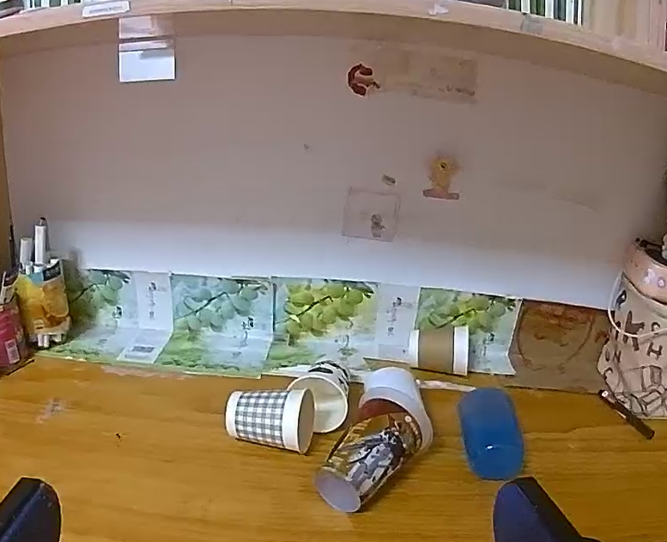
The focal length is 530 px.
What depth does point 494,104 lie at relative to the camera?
654 mm

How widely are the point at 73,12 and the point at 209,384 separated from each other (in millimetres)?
478

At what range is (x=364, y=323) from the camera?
77.2 cm

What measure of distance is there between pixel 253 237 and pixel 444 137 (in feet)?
0.972

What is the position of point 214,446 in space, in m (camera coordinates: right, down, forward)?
(-0.131, 0.193, 0.549)

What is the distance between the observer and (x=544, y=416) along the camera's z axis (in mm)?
646

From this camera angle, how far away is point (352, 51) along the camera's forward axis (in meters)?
0.638

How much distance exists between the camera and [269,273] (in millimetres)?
750

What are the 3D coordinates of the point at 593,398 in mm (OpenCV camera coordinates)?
(386, 174, 690)

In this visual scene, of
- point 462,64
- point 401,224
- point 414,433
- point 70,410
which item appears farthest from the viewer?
point 401,224

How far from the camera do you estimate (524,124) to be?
2.169 ft

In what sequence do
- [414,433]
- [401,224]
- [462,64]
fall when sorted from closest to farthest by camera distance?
[414,433]
[462,64]
[401,224]

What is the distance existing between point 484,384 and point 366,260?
241 mm

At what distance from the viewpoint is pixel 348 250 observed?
2.409ft

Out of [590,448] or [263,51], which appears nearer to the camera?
[590,448]

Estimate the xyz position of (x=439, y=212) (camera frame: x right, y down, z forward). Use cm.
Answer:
(14.6, -8.1, 71.1)

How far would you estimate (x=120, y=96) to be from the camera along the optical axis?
0.662 meters

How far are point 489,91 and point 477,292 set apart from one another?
284mm

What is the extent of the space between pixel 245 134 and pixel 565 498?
0.595 m

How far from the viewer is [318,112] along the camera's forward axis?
66.8 centimetres

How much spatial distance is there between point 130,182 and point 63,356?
0.898 feet

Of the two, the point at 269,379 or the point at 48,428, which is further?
the point at 269,379

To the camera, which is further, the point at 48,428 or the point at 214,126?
the point at 214,126
